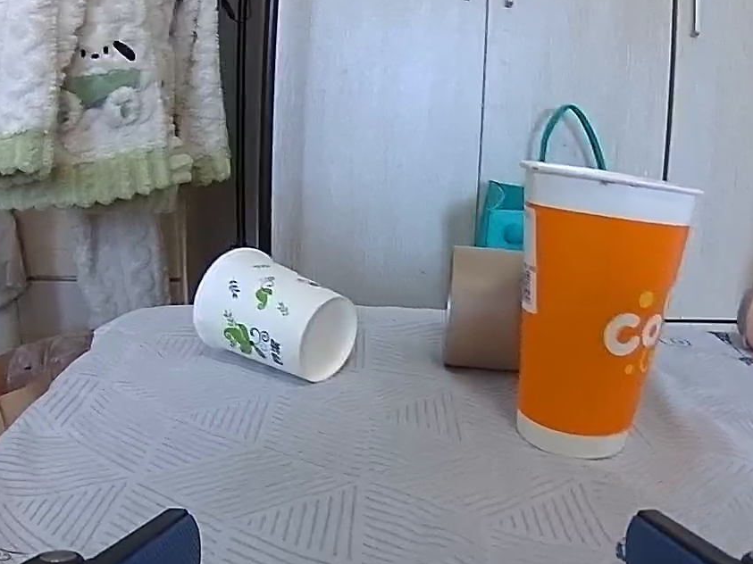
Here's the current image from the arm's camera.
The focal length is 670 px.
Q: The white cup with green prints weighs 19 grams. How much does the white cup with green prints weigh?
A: The white cup with green prints weighs 19 grams.
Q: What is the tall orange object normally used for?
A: Holding drinks
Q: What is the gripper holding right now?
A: The gripper isn't holding anything.
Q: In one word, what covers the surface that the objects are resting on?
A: Cloth
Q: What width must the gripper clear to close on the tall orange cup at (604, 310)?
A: 7.0 centimeters
